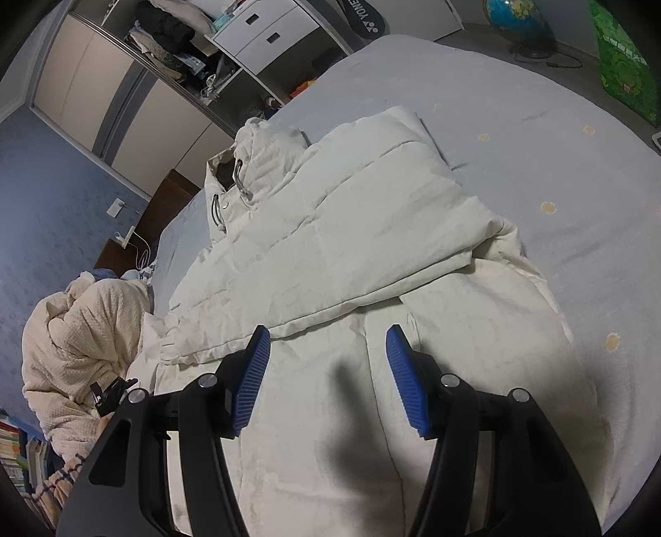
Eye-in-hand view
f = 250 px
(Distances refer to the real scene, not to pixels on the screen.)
<question>how far away is the spot at x=303, y=75 from the spot at x=200, y=164
Roughly is fine.</question>
<answer>977 mm</answer>
<question>What distance separates the spot at x=200, y=164 from the camera? Roughly is fine.</question>
<answer>1453 mm</answer>
<question>Please give distance of the spot at x=255, y=385 from the spot at x=206, y=68. Roughly is fine.</question>
<answer>1786 mm</answer>
<question>What distance is the spot at x=255, y=385 from the camera at? Roughly is fine.</question>
<answer>91 mm</answer>
